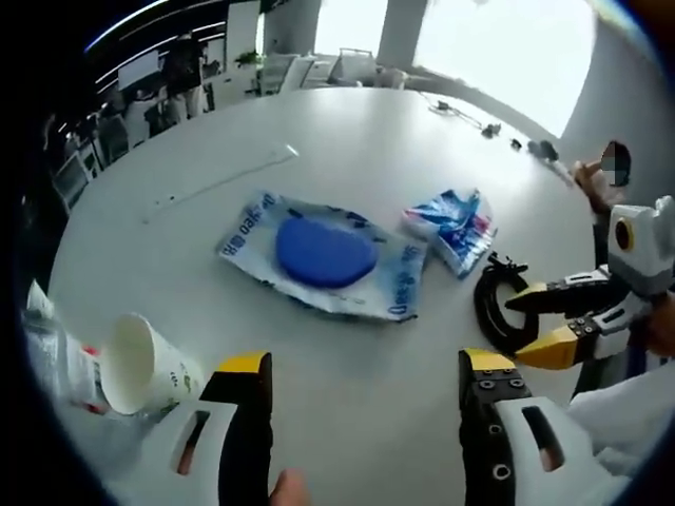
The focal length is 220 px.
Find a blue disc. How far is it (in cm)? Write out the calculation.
Location: (327, 253)
Edges: (275, 242), (371, 270)
Span in the image = sqrt((371 - 275)^2 + (270 - 242)^2) = 100 px
Real span ≈ 10.4 cm
Depth = focal length * real span / span in the image = 220 * 10.4 / 100 = 22.9 cm
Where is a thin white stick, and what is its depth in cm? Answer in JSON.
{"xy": [247, 171], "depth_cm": 31.7}
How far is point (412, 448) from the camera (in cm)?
13.1
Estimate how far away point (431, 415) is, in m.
0.150
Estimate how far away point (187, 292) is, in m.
0.184
